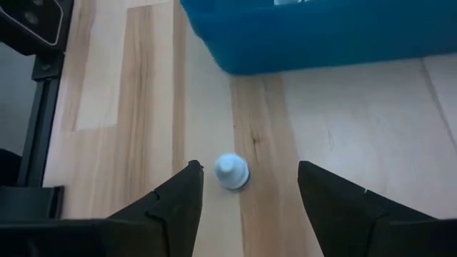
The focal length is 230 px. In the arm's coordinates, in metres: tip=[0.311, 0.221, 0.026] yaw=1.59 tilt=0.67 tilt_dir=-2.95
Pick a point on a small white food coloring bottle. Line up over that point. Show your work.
Small white food coloring bottle: pixel (231, 172)
Where the gripper would land: (252, 173)
Offset right in the picture ≈ -0.009 m
Offset up in the picture ≈ -0.002 m
Picture right, in the arm's axes = (cos(yaw), sin(yaw)) = (cos(1.59), sin(1.59)) = (-0.019, 1.000)
Picture up, in the arm's axes = (-sin(yaw), cos(yaw)) = (-1.000, -0.019)
Move = offset right * picture right + offset up * picture up = -0.009 * (-0.019, 1.000) + (-0.002) * (-1.000, -0.019) = (0.002, -0.009) m
Goal = tip + move = (0.311, 0.221) + (0.002, -0.009) = (0.313, 0.212) m
Length of the move = sqrt(0.002^2 + (-0.009)^2) = 0.009 m
Lined up already (within 0.02 m)? 0.009 < 0.02, so yes
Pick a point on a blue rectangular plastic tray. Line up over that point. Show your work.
Blue rectangular plastic tray: pixel (322, 36)
Where the gripper would land: (252, 173)
Offset right in the picture ≈ 0.039 m
Offset up in the picture ≈ 0.071 m
Picture right, in the arm's axes = (cos(yaw), sin(yaw)) = (cos(1.59), sin(1.59)) = (-0.019, 1.000)
Picture up, in the arm's axes = (-sin(yaw), cos(yaw)) = (-1.000, -0.019)
Move = offset right * picture right + offset up * picture up = 0.039 * (-0.019, 1.000) + 0.071 * (-1.000, -0.019) = (-0.072, 0.038) m
Goal = tip + move = (0.311, 0.221) + (-0.072, 0.038) = (0.239, 0.259) m
Length of the move = sqrt((-0.072)^2 + 0.038^2) = 0.081 m
Lined up already (within 0.02 m)? 0.081 >= 0.02, so no
